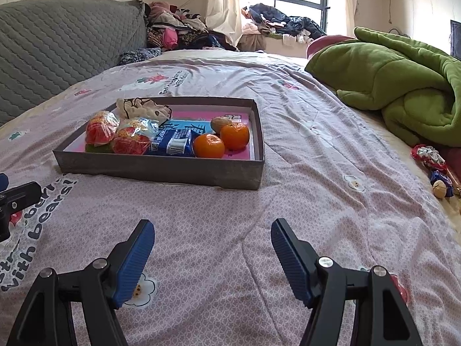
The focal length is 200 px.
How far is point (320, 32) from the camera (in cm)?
216.3
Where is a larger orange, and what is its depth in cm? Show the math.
Pixel: (235, 135)
Opposite edges: (231, 124), (239, 149)
Size in pixels = sqrt((239 - 231)^2 + (149 - 124)^2) = 26 px
Physical size: about 3.6 cm
Distance = focal length * physical size / size in pixels = 200 * 3.6 / 26 = 27.7 cm
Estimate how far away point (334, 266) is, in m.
0.07
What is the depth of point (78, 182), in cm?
23.0
